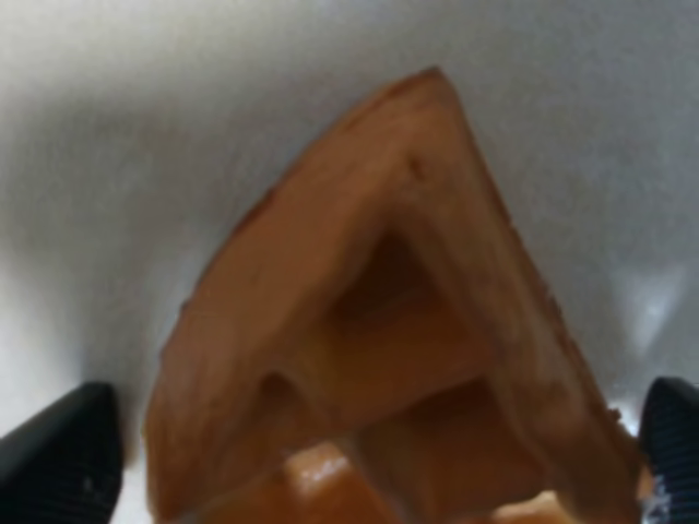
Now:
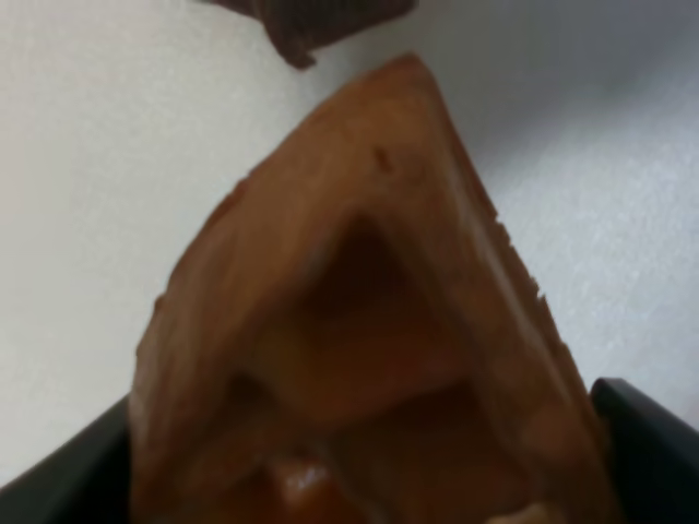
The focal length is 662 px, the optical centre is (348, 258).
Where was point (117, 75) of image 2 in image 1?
out of view
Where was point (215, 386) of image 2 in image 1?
on the gripper
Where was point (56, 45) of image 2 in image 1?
out of view
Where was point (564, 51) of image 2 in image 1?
out of view
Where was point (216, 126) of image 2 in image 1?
out of view
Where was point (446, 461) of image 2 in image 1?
moved
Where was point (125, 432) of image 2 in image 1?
on the gripper
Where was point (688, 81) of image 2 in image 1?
out of view
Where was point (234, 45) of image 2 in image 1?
out of view
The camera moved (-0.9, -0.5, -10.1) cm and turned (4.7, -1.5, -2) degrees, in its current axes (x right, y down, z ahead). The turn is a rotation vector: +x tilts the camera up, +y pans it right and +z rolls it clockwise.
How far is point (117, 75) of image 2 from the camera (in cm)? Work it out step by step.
Same point in image 1: out of view, so can't triangulate
Depth ≈ 17.5 cm
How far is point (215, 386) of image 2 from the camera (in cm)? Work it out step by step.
Same point in image 1: it moves with the camera, so can't triangulate
Depth ≈ 7.8 cm
